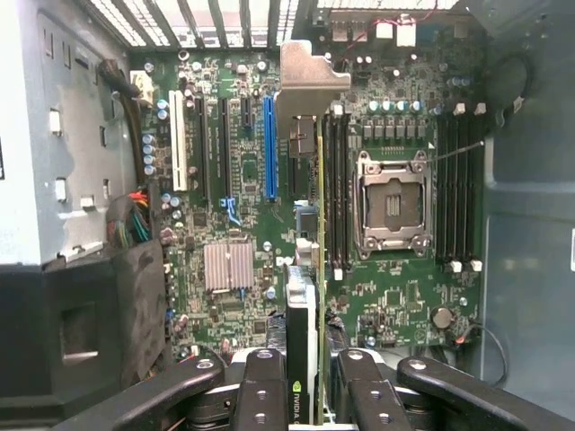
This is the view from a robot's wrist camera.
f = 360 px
viewer distance to the gpu seen at (304, 333) ... 0.124 meters
range to the spot at (445, 246) ... 0.342 meters
the spot at (183, 376) vs the spot at (173, 159) closest ... The spot at (183, 376)
sensor-to-motherboard seen at (234, 180) distance ... 0.325 meters
the spot at (172, 35) distance from viewpoint ... 0.281 meters
